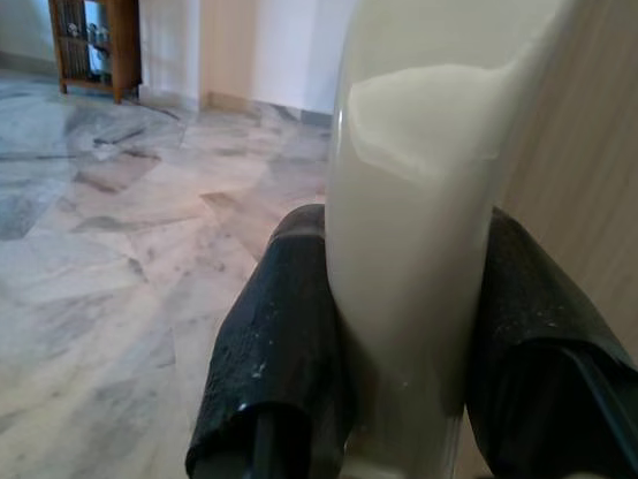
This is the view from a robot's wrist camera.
Tell me if point (51, 369) is nearer to the camera than 0.78 m. -> Nope.
i need the depth for point (575, 189)
Reply in plain English. -> Somewhere near 0.571 m.
What distance is there between point (13, 321) and point (89, 394)? Reply in plain English. -> That's roughly 0.298 m.
Can you tell how far point (564, 139) is from the camera? Reply in plain English. -> It's 0.545 m away.
Depth of point (13, 321) from the viewer? Reply in plain English. -> Maybe 1.080 m.
Give the depth of point (57, 333) relative to the camera. Reply in plain English. -> Estimated at 1.067 m.
Where along the depth axis is point (323, 294), counting from the camera? Reply in plain English. -> Estimated at 0.066 m.
